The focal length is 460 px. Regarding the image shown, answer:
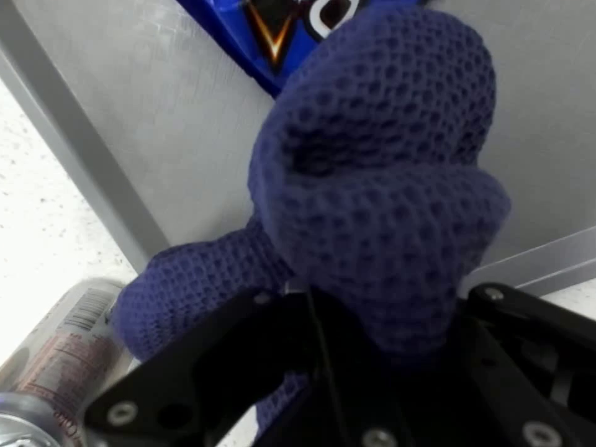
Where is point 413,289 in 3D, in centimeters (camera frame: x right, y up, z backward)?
(2.5, -1.4, -9.9)

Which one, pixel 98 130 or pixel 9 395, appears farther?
pixel 98 130

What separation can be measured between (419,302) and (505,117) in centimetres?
16.7

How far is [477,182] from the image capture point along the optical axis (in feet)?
0.353

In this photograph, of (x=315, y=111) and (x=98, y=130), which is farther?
(x=98, y=130)

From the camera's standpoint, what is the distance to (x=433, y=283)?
3.93 inches

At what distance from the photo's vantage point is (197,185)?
0.810ft

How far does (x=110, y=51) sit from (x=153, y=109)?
0.033 meters

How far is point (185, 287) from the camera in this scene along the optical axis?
14.7 cm

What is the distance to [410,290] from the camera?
9.9cm

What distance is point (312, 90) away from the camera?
0.355 feet

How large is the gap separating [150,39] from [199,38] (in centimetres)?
2.4

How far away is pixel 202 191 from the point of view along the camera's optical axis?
248 mm

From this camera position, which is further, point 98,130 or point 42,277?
point 42,277

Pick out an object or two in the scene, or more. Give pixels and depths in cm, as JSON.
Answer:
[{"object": "cloth", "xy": [379, 180], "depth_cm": 10.5}, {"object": "grey tray", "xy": [162, 130], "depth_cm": 23.4}]

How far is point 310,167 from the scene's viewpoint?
11.3 cm

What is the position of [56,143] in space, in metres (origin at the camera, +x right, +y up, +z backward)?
(-0.123, 0.041, -0.223)

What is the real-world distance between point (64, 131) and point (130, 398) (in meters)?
0.181
